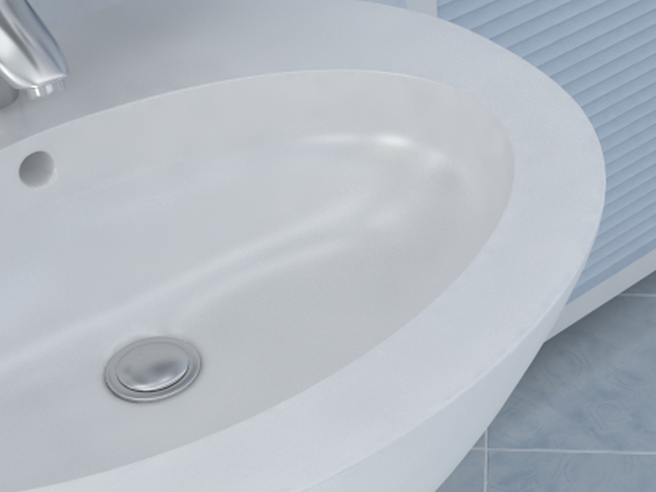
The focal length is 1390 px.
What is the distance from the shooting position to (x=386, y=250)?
1.02 m

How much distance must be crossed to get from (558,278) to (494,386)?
82 mm

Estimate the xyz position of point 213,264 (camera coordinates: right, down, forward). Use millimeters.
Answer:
(-85, 13, 1034)

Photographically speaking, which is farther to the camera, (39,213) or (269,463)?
(39,213)

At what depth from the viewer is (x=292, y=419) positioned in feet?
2.39

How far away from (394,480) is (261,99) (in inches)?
15.1

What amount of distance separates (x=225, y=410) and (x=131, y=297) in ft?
0.44

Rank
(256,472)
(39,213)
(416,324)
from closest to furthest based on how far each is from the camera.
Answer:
(256,472), (416,324), (39,213)

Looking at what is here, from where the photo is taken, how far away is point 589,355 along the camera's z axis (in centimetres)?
200

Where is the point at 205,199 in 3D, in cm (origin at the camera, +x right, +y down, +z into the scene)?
(-9, -4, 105)

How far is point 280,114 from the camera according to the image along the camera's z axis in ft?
3.42

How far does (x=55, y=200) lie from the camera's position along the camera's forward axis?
1.00 m

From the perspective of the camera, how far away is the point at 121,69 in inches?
40.6

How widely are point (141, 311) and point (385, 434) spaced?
0.35 metres

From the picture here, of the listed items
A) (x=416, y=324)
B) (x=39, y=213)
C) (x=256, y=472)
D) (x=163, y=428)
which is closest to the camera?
(x=256, y=472)

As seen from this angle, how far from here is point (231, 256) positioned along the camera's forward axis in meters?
1.04

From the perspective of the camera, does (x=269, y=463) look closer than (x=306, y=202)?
Yes

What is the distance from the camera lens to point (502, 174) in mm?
961

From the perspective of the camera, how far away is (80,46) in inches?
41.9

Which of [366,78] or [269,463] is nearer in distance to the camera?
[269,463]

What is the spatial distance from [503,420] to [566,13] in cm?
58

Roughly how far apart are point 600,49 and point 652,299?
0.52 m

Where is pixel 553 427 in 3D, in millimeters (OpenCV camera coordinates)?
(308, 247, 1890)
